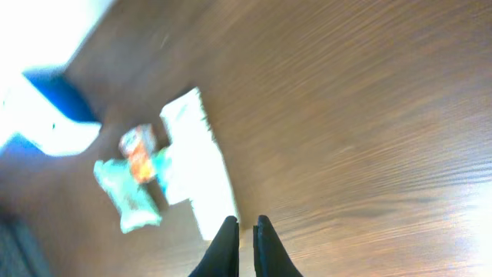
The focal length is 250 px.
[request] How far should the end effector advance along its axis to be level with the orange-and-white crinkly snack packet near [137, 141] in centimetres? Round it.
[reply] Roughly 27 centimetres ahead of the tips.
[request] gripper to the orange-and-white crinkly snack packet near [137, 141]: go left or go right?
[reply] The orange-and-white crinkly snack packet near [137, 141]? left.
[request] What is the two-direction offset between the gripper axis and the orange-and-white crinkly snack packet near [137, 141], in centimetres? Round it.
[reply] It's 16 centimetres left and 9 centimetres down.
